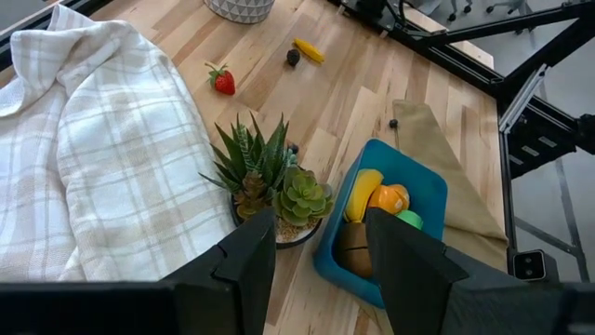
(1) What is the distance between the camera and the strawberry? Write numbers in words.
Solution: forty-two centimetres
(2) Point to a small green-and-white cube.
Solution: small green-and-white cube not found
